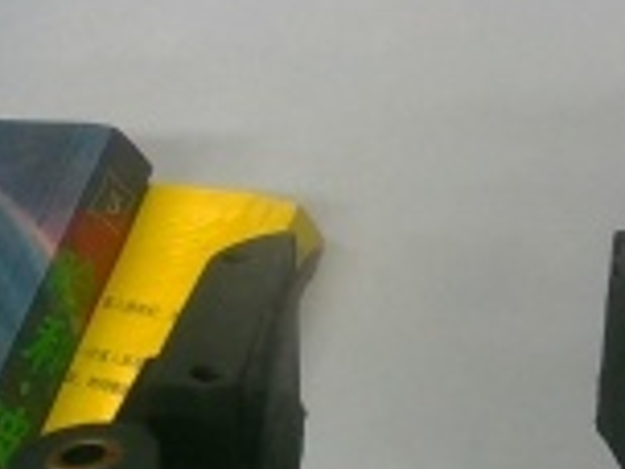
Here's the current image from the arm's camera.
* **distant one of pixel <59, 458>, pixel <425, 302>:** pixel <425, 302>
* **distant one of pixel <392, 359>, pixel <236, 298>:** pixel <392, 359>
* **pixel <76, 253> camera range (inches):** 7.2
* **depth to pixel <454, 228> (inches):** 7.2
